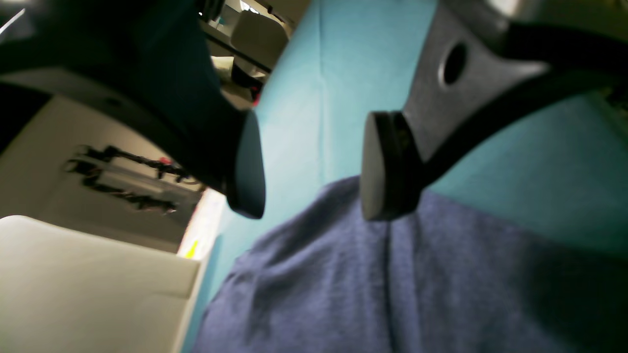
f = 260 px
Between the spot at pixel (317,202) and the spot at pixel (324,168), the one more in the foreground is the spot at pixel (317,202).
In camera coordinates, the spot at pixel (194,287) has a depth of 693mm.
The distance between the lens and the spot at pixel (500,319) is 102mm.
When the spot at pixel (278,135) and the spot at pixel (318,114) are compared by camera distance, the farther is the spot at pixel (278,135).
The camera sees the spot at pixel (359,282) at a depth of 169mm.
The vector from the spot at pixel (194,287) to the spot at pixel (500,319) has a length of 745mm.
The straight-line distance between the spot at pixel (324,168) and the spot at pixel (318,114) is 111mm.
